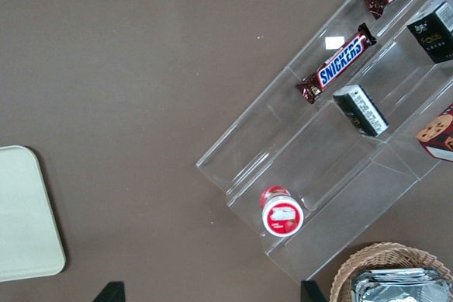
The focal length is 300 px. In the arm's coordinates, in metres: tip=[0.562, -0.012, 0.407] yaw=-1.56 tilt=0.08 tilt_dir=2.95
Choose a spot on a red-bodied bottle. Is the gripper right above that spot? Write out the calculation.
Red-bodied bottle: pixel (282, 213)
Where the gripper would land: (232, 164)
Offset right in the picture ≈ 0.070 m
Offset up in the picture ≈ -0.043 m
Picture right, in the arm's axes = (cos(yaw), sin(yaw)) = (cos(-1.56), sin(-1.56)) = (0.011, -1.000)
Picture up, in the arm's axes = (-sin(yaw), cos(yaw)) = (1.000, 0.011)
Move = offset right · picture right + offset up · picture up = 0.070 · (0.011, -1.000) + (-0.043) · (1.000, 0.011) = (-0.042, -0.070) m
New position = tip + move = (0.562, -0.012) + (-0.042, -0.070) = (0.520, -0.082) m
Length of the move = √((-0.042)² + (-0.070)²) = 0.082 m
Lined up (within 0.02 m)? 0.082 ≥ 0.02, so no
